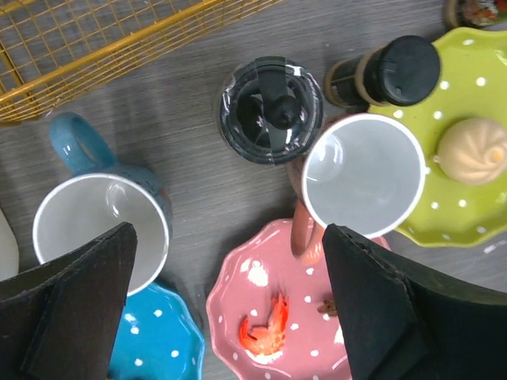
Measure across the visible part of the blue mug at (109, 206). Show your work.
Physical span ≈ 7.1 cm
Opposite edges: (56, 187), (171, 229)
Span in the image = √((171 - 56)² + (229 - 187)²) = 122 px
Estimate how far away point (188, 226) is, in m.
0.319
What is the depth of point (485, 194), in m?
0.332
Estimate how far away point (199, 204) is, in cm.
31.5
